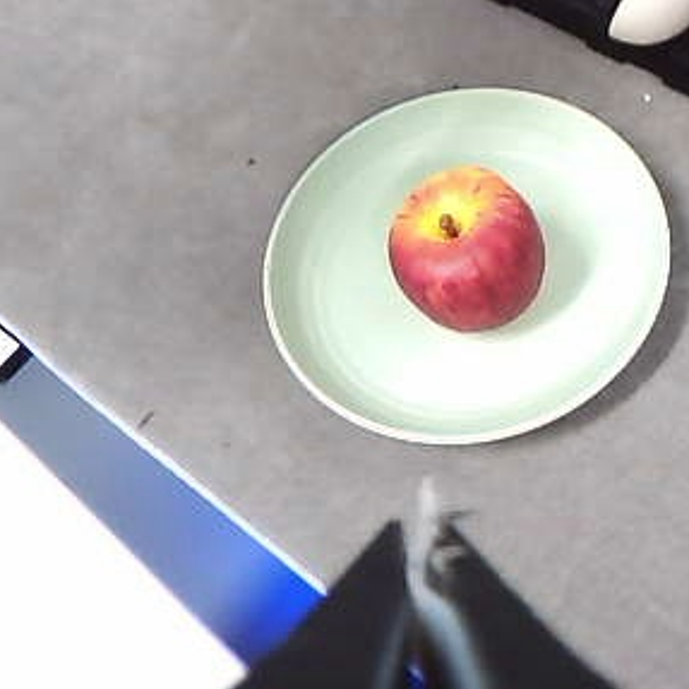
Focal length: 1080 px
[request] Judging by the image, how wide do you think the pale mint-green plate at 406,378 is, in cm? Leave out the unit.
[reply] 19.9
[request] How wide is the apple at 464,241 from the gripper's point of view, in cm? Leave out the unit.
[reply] 7.4
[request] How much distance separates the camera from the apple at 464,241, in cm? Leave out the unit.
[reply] 47.6
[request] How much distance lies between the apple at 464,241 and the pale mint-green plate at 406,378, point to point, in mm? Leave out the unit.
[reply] 82
